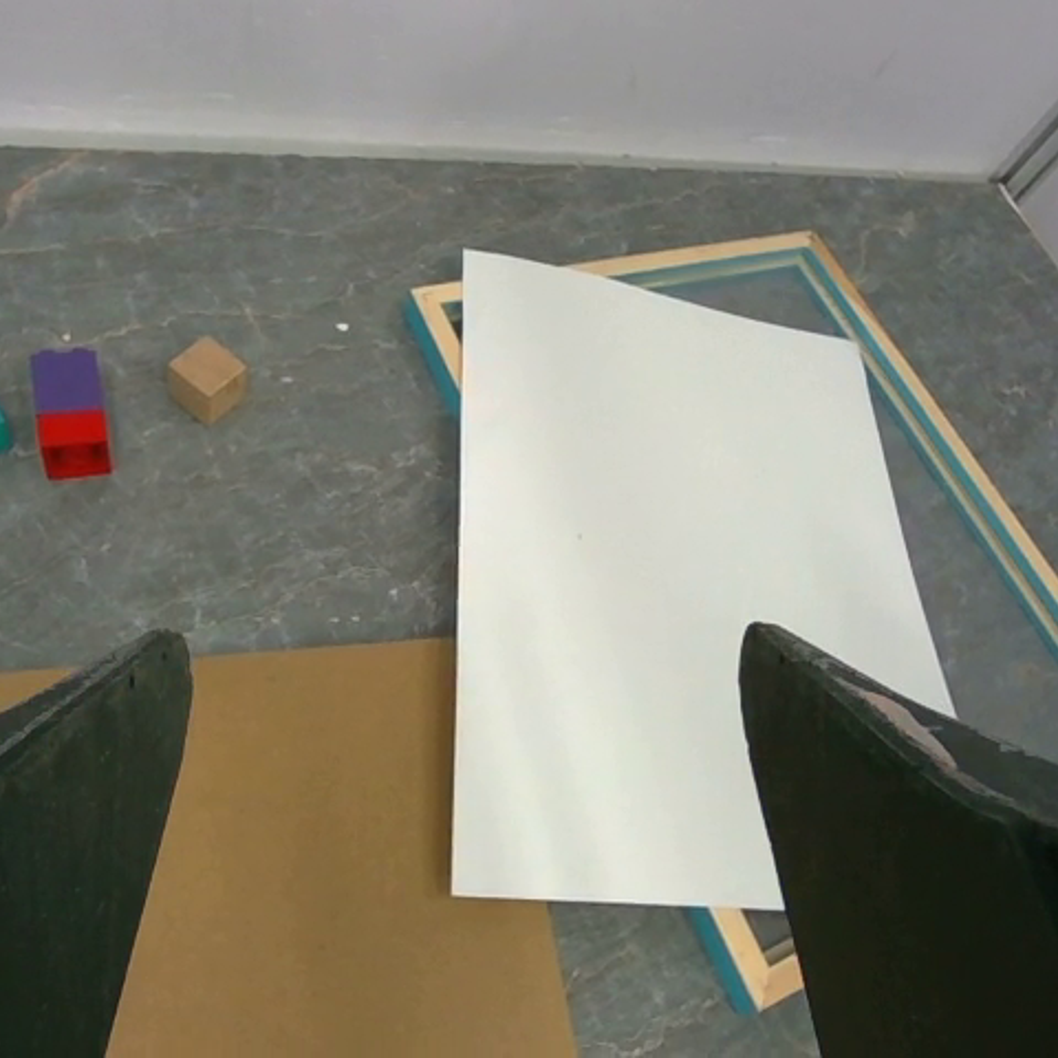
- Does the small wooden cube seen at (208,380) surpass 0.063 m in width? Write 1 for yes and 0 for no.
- 0
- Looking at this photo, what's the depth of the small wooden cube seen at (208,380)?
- 0.506 m
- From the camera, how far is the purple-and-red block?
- 0.484 m
